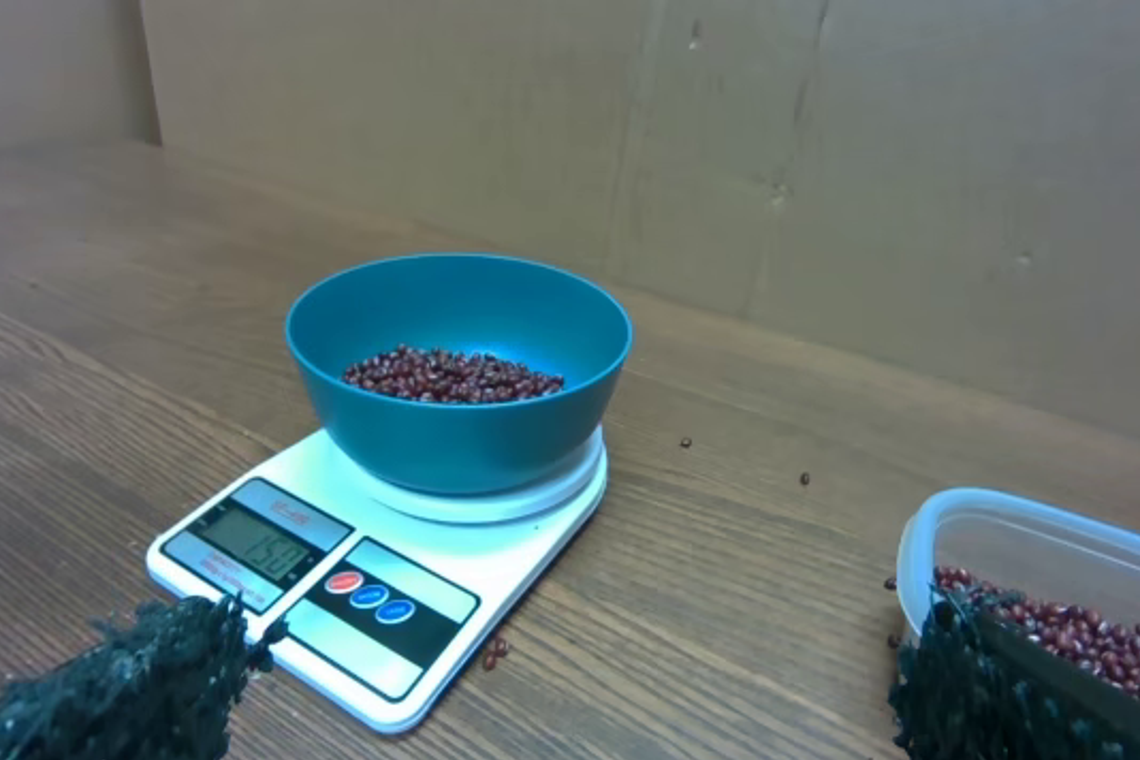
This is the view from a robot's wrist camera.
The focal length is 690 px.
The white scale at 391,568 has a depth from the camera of 30.7 centimeters.
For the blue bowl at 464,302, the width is 13.5 centimeters.
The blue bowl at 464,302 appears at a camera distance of 42.2 centimeters.
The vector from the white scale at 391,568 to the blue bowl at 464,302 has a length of 17.5 centimeters.
